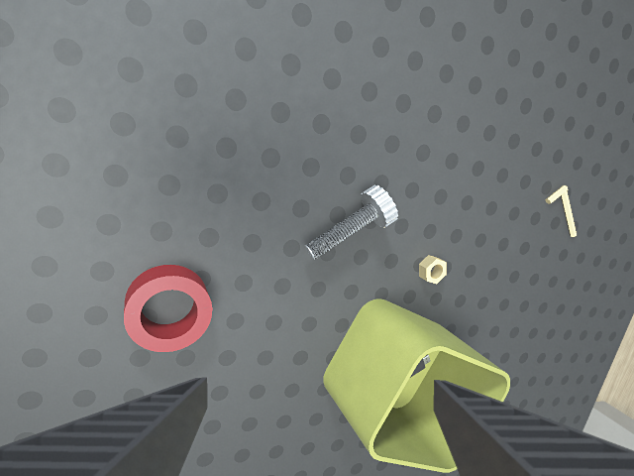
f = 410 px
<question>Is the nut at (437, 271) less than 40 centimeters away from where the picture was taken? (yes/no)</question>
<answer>Yes.</answer>
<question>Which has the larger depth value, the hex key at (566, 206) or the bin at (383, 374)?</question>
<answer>The hex key.</answer>
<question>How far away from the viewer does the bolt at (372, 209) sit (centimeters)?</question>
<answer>About 27.6 centimeters.</answer>
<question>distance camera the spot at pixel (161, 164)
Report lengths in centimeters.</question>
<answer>About 23.3 centimeters.</answer>
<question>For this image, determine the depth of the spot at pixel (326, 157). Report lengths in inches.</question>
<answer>About 10.7 inches.</answer>
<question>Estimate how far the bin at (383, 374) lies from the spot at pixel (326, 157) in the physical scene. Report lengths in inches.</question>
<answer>About 5.9 inches.</answer>
